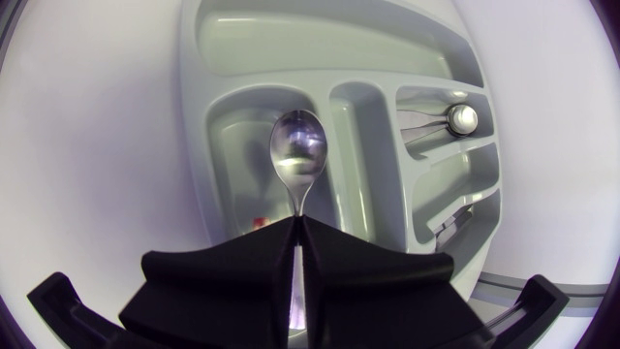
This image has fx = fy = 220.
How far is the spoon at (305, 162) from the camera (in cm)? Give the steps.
Actual size ≈ 2.4 cm
Edge pixels: (272, 162), (325, 162)
Apparent size = 325 − 272 = 53 px
Depth = focal length × actual size / apparent size = 220 × 2.4 / 53 = 10.0 cm
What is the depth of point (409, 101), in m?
0.20
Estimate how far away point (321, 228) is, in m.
0.08
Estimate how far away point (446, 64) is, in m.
0.26
